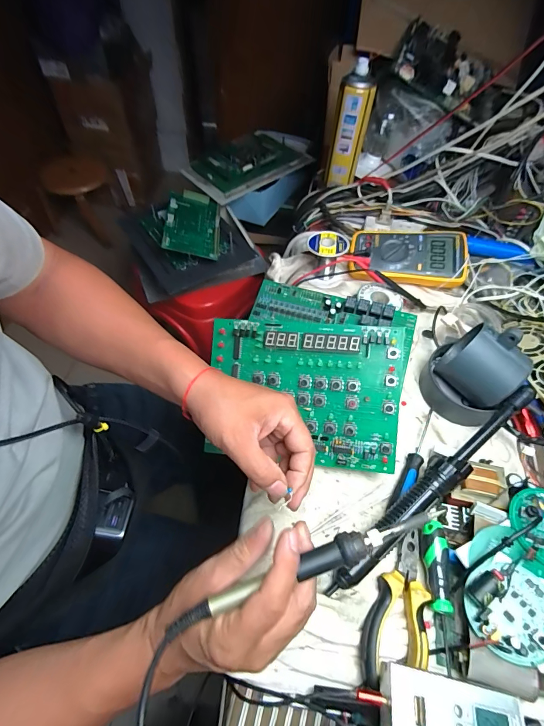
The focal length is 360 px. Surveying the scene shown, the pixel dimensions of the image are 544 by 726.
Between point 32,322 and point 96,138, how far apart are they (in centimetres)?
143.6

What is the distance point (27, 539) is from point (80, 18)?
5.086 feet

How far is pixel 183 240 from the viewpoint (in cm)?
76.7

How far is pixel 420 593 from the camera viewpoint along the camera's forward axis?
332 millimetres

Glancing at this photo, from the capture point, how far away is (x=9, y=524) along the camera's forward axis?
0.310m

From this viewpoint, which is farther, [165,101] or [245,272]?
[165,101]

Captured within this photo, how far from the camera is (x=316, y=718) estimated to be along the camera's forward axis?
31.0cm

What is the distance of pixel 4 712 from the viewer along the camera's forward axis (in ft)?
0.846

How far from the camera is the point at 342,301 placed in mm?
508

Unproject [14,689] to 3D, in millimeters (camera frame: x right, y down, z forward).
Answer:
(-193, 244, 270)

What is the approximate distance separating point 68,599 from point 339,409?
36.9 centimetres

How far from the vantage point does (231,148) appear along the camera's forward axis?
38.42 inches

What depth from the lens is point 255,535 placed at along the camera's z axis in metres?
0.269

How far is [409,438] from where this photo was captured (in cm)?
45.3

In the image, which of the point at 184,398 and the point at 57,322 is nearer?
the point at 184,398

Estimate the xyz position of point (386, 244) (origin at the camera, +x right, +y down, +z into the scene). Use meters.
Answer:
(0.185, -0.191, 0.582)

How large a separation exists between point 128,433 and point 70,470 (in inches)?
3.53

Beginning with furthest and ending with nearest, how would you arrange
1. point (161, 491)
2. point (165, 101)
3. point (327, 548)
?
point (165, 101) > point (161, 491) > point (327, 548)

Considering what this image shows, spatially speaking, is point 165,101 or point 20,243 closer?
point 20,243

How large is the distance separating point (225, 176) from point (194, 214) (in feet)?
0.547

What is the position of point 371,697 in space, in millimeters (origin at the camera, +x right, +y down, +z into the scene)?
(76, 255, 275)

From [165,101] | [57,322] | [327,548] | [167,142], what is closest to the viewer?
[327,548]

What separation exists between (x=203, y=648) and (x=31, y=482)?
0.209 m
